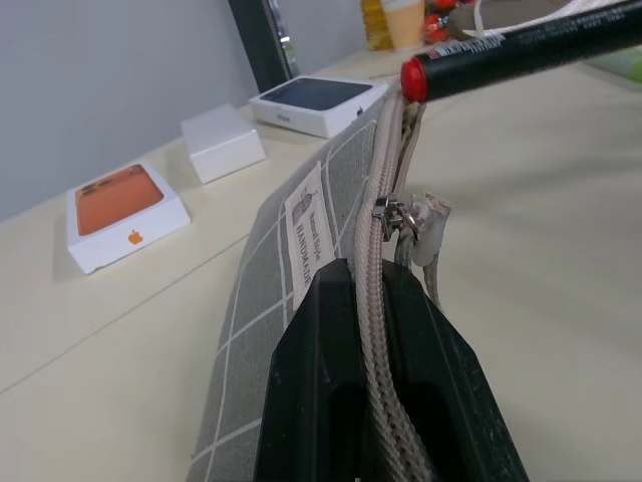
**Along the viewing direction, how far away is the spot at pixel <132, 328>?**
About 24.3 centimetres.

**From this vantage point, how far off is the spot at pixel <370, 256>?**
About 7.7 centimetres.

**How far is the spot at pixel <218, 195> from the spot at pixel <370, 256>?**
About 32.1 centimetres.

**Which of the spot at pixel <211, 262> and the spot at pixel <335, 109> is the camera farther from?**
The spot at pixel <335, 109>.

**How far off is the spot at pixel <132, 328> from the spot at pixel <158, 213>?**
About 11.4 centimetres.

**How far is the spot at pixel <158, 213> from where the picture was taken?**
About 32.4 centimetres.

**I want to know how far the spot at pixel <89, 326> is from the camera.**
About 25.6 centimetres.

